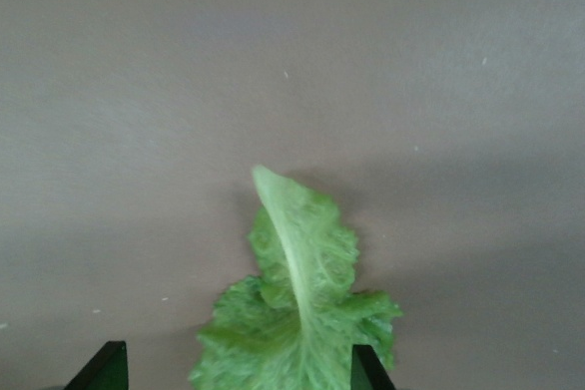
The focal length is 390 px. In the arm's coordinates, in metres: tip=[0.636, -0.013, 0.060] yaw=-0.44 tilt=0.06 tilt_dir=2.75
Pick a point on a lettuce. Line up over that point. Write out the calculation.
Lettuce: pixel (282, 332)
Where the gripper would land: (254, 305)
Gap right in the image ≈ 0.016 m
Gap up in the image ≈ -0.012 m
Image right, in the arm's axes = (cos(yaw), sin(yaw)) = (cos(-0.44), sin(-0.44)) = (0.905, -0.426)
Image up, in the arm's axes = (-sin(yaw), cos(yaw)) = (0.426, 0.905)
Move = gap right * image right + gap up * image up = 0.016 * (0.905, -0.426) + (-0.012) * (0.426, 0.905) = (0.009, -0.018) m
Target = tip + move = (0.636, -0.013) + (0.009, -0.018) = (0.645, -0.031) m
Length of the move = sqrt(0.009^2 + (-0.018)^2) = 0.02012 m
Lined up to begin with (within 0.02 m)? 0.02012 >= 0.02, so no
